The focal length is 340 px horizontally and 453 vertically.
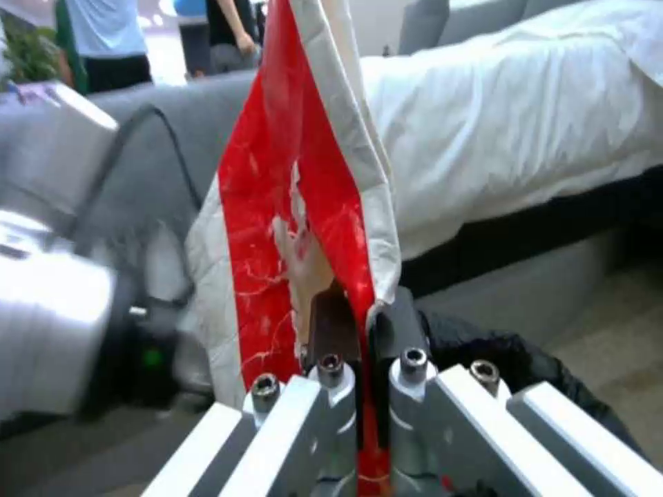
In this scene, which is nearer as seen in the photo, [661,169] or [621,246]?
[661,169]

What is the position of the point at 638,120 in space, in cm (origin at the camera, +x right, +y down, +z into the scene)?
(65.1, -19.7, 71.4)

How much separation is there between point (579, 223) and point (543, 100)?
303 millimetres

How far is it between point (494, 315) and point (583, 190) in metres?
0.282

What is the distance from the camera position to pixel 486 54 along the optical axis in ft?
2.061

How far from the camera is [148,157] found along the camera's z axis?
463 millimetres

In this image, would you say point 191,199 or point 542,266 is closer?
point 191,199

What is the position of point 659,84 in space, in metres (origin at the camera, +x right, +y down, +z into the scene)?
(0.662, -0.241, 0.680)

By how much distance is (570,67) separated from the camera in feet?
2.225

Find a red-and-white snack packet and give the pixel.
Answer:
(291,206)

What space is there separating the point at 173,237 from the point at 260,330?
374 mm

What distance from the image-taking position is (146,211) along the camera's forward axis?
469 mm

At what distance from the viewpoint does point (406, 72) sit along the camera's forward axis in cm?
57.4

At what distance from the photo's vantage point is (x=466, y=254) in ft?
2.338

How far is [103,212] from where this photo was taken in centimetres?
45.1

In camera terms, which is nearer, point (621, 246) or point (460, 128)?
point (460, 128)

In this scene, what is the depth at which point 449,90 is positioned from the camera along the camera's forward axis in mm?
592

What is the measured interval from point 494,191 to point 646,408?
17.92 inches
